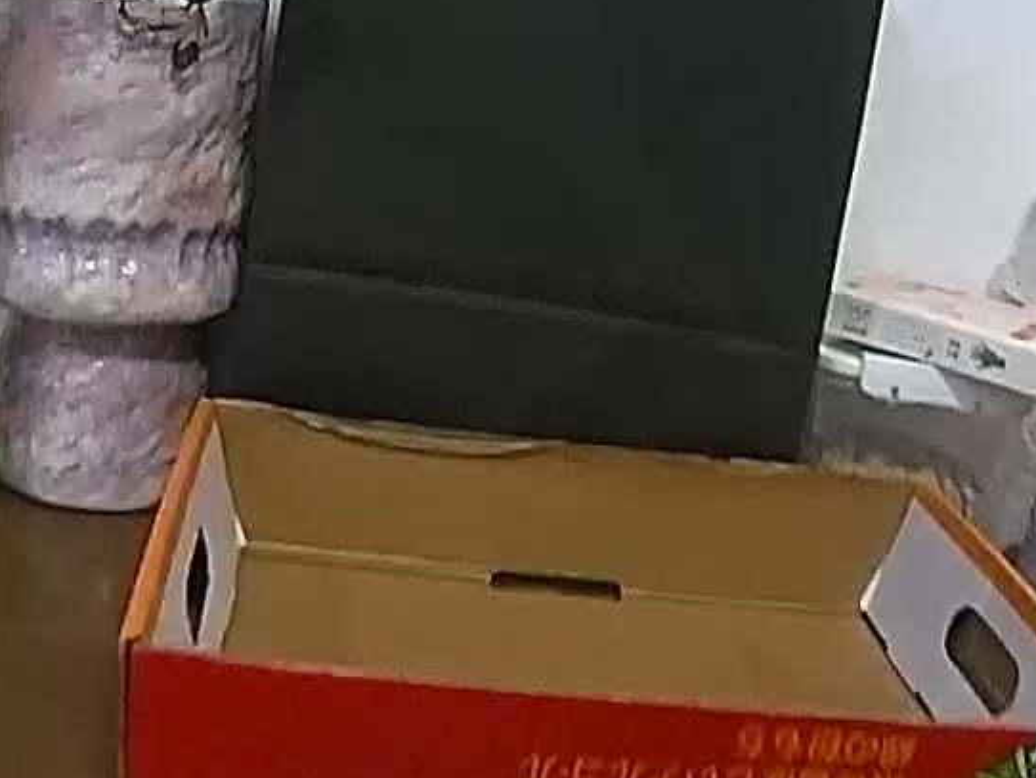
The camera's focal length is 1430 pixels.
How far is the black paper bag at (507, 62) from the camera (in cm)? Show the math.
True size ~ 25.0 cm
Endpoints: (278, 19), (858, 128)
Apparent size = sqrt((858 - 278)**2 + (128 - 19)**2) = 590 px
Depth = focal length * true size / apparent size = 1430 * 25.0 / 590 = 60.6 cm
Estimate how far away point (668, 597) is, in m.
0.64
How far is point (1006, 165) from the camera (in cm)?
69.4
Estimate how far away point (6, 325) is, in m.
0.65
